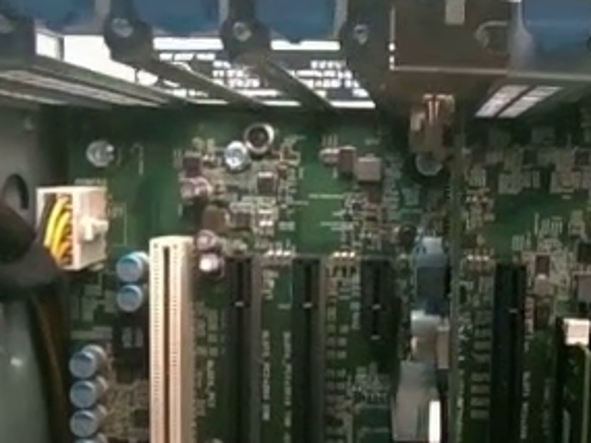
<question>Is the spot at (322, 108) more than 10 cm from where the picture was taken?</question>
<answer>Yes</answer>
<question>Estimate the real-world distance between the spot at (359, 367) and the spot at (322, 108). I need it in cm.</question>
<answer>Roughly 8.0 cm in a straight line.</answer>
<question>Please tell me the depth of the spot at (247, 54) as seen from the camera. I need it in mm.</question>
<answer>I'd say 145 mm.</answer>
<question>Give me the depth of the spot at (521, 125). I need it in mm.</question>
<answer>Maybe 242 mm.</answer>
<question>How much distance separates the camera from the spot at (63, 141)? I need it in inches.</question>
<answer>Approximately 10.5 in.</answer>
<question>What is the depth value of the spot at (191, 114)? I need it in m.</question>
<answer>0.257 m.</answer>
